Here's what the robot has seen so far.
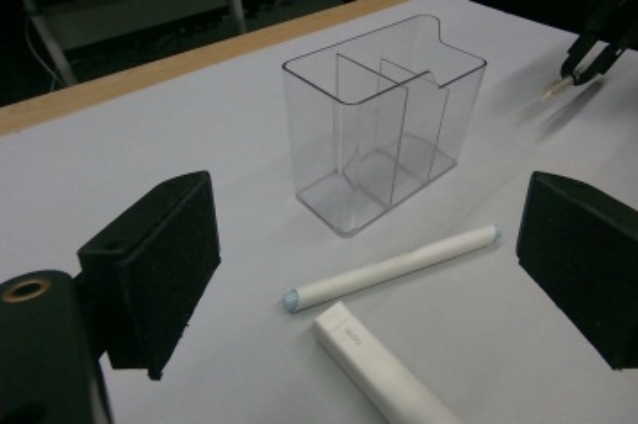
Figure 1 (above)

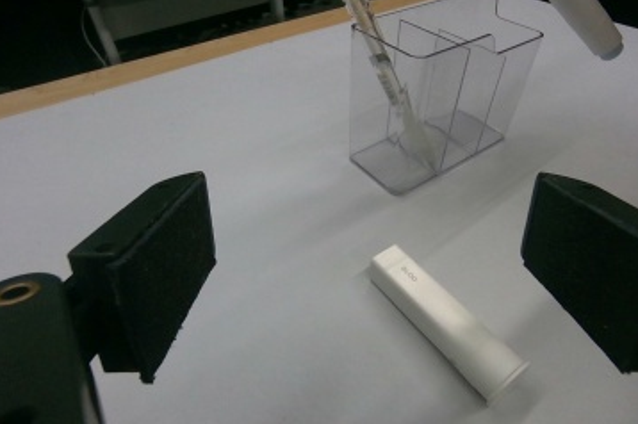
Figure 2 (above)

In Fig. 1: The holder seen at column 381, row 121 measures 133 mm across.
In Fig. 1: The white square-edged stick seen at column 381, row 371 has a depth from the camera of 181 mm.
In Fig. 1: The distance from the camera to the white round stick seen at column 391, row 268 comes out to 235 mm.
